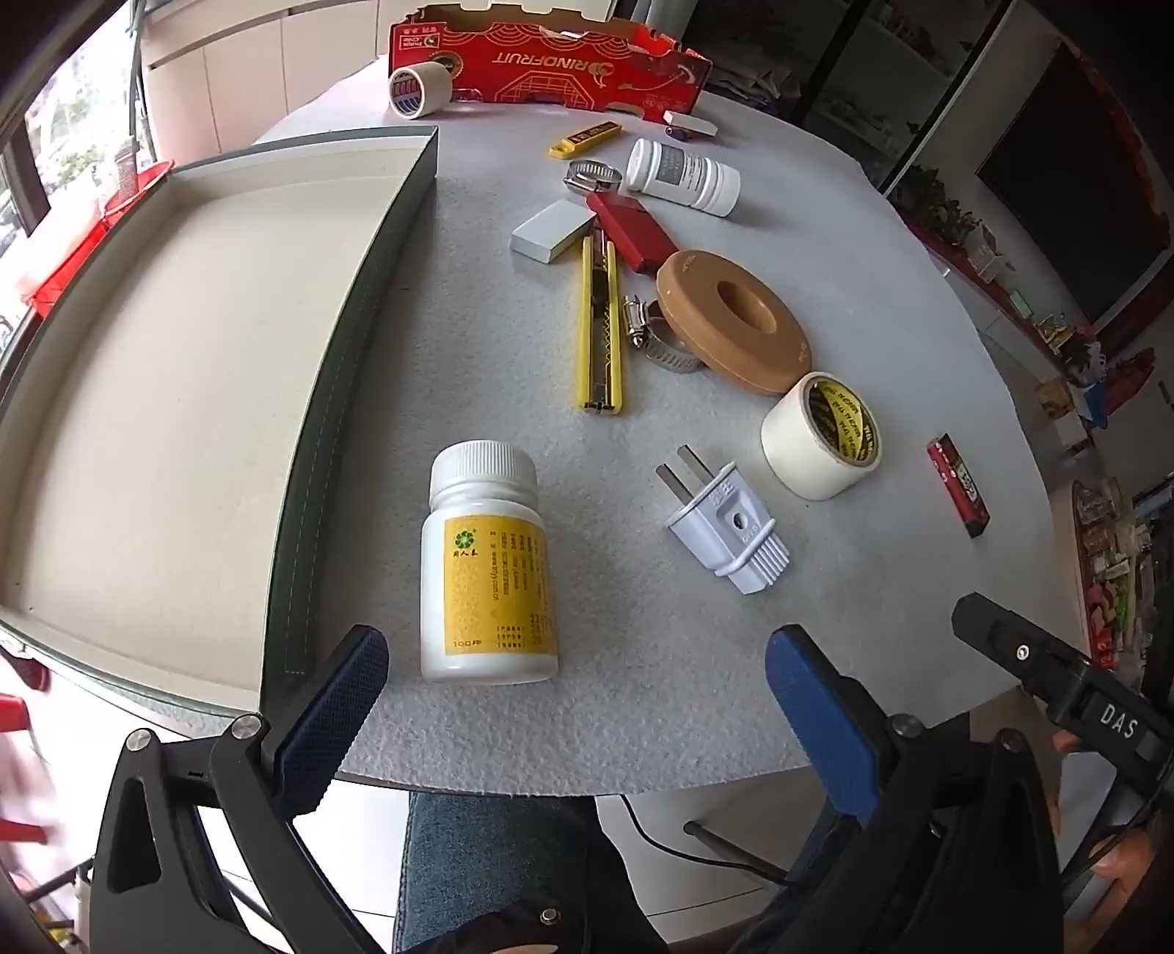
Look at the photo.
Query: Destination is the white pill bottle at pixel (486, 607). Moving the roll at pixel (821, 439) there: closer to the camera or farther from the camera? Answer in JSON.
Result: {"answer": "closer"}
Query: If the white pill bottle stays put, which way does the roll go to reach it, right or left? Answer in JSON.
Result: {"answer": "left"}
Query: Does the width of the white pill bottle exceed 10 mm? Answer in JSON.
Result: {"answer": true}
